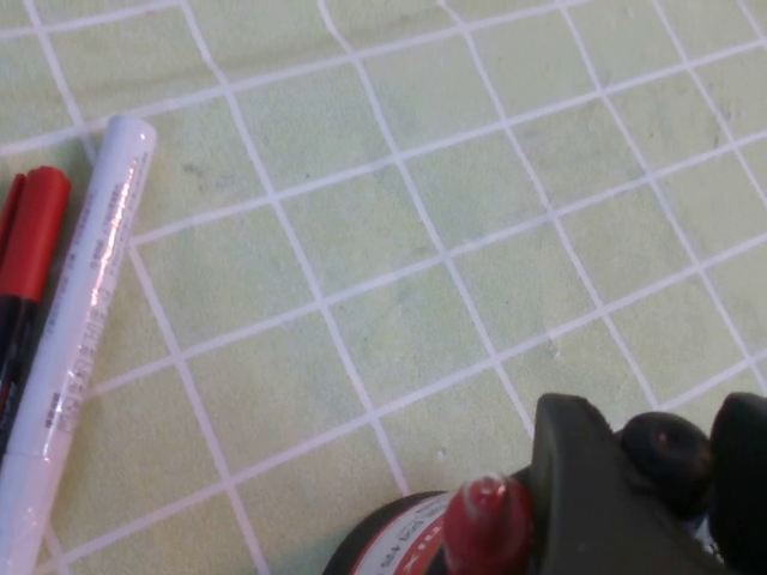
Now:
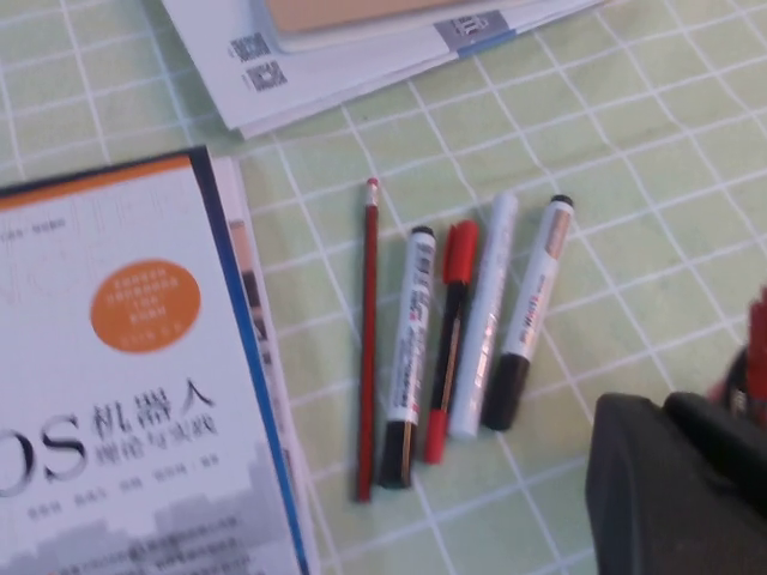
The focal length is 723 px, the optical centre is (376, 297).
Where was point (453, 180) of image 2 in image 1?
[40, 81]
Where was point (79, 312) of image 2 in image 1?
out of view
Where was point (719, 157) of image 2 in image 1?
[506, 73]
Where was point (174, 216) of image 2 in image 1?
out of view
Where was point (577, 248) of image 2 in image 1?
[262, 225]
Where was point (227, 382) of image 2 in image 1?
out of view
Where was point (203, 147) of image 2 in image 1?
out of view
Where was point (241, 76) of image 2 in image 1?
out of view
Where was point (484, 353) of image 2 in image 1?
[43, 451]
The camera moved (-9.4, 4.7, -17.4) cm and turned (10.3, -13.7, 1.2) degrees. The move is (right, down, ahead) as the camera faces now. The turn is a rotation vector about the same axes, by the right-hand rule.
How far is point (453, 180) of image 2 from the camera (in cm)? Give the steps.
Match in image 1: (40, 81)
Lens distortion: small
Without the rotation = (40, 81) rotated by (-10.3, 13.7, -1.2) degrees = (238, 232)
Shift in x = 238 - 453 = -215 px
Pixels from centre = 238 - 376 = -138 px
Depth = (focal length * move right - pixels from centre * move ahead) / shift = (723 * (-9.4) - (-138) * (-17.4)) / (-215) = (-6796.2 - 2401.2) / (-215) = -9197.4 / (-215) = 42.8 cm
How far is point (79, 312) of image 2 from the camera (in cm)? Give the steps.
Match in image 1: out of view, so can't triangulate
Depth ≈ 34.5 cm
